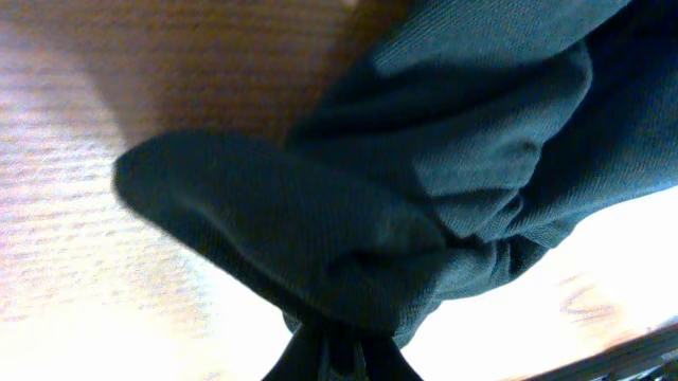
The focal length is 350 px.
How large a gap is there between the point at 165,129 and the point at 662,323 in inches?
22.53

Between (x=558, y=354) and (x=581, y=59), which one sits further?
(x=558, y=354)

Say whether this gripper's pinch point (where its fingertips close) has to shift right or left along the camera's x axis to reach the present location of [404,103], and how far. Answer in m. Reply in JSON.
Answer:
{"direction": "right", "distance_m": 0.018}

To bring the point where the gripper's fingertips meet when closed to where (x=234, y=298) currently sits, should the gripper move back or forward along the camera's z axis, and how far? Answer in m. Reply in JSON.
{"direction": "forward", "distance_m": 0.043}

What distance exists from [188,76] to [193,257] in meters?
0.063

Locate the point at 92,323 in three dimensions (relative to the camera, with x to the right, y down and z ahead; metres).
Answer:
(-0.089, 0.048, 0.122)

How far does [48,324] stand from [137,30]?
0.351 ft

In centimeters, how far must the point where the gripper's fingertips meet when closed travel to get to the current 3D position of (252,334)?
8.2

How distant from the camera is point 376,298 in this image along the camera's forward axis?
8.5cm

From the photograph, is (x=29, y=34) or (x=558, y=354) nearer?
(x=29, y=34)

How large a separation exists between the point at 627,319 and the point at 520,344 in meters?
0.155

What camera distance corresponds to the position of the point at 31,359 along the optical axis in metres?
0.124

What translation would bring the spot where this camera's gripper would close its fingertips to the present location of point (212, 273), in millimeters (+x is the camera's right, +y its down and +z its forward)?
(-46, -3, 30)

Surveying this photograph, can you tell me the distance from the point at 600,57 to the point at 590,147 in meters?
0.028

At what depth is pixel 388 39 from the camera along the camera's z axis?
84 mm

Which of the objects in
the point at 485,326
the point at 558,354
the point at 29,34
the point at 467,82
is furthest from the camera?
the point at 558,354

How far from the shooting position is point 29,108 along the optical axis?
0.076 meters

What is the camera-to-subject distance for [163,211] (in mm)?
86

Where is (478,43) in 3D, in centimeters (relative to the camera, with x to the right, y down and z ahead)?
(3.5, -3.8, 8.7)

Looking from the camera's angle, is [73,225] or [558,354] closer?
[73,225]

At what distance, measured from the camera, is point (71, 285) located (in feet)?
0.358

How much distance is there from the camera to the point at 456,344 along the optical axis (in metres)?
0.245

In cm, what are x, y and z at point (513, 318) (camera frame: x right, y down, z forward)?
(12.5, 9.2, 24.7)

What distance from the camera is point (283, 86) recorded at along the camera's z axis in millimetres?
91

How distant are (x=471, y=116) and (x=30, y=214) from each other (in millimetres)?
121

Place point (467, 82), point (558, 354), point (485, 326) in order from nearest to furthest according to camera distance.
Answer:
point (467, 82) < point (485, 326) < point (558, 354)

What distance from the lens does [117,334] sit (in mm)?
130
